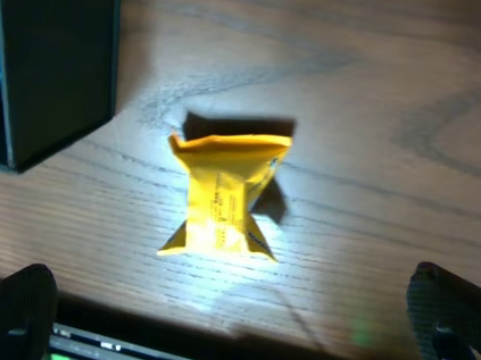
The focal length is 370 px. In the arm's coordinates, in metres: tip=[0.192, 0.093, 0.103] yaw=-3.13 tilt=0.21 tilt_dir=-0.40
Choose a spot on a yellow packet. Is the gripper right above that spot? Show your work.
Yellow packet: at (231, 164)
Going straight down, the gripper lands at: (264, 162)
Gap right in the picture: about -0.016 m
Gap up in the picture: about -0.001 m
Picture right, in the arm's axes = (cos(yaw), sin(yaw)) = (cos(-3.13), sin(-3.13)) = (-1.000, -0.012)
Picture up, in the arm's axes = (-sin(yaw), cos(yaw)) = (0.012, -1.000)
Move = gap right * picture right + gap up * picture up = -0.016 * (-1.000, -0.012) + (-0.001) * (0.012, -1.000) = (0.016, 0.001) m
Goal = tip + move = (0.192, 0.093) + (0.016, 0.001) = (0.208, 0.094) m
Distance to move = sqrt(0.016^2 + 0.001^2) = 0.016 m
Lined up (within 0.02 m)? 0.016 < 0.02, so yes
